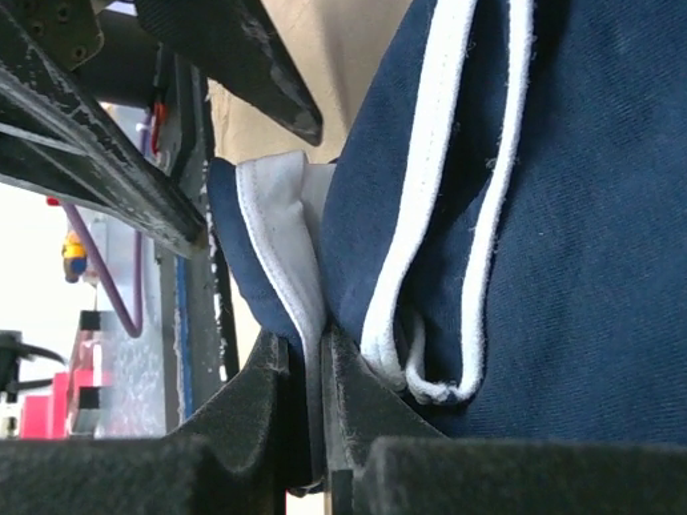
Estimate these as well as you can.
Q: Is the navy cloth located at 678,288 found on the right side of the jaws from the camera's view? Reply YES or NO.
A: YES.
